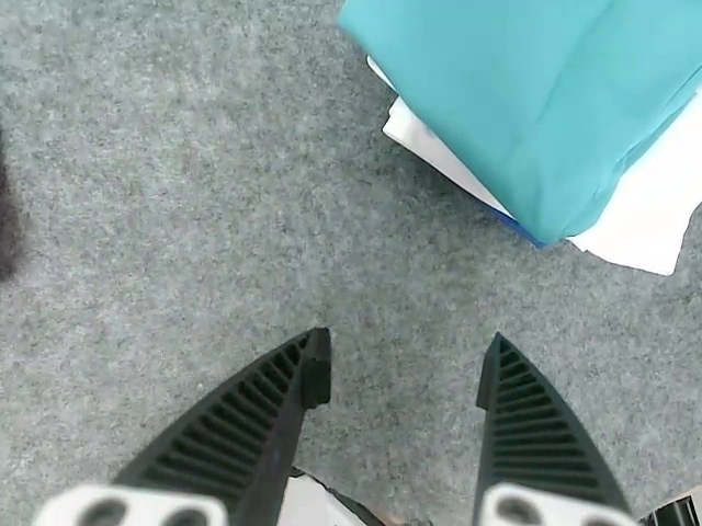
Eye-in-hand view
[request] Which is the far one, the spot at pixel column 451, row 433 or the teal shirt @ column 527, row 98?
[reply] spot at pixel column 451, row 433
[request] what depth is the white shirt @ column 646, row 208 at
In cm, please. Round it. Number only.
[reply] 22
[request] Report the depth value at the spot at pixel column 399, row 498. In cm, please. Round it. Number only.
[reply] 25
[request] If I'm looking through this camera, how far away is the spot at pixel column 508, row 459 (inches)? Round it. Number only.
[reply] 3
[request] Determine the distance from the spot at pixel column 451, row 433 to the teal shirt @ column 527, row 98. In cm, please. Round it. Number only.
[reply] 16
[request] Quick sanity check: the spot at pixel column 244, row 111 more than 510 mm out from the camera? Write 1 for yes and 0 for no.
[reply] 0
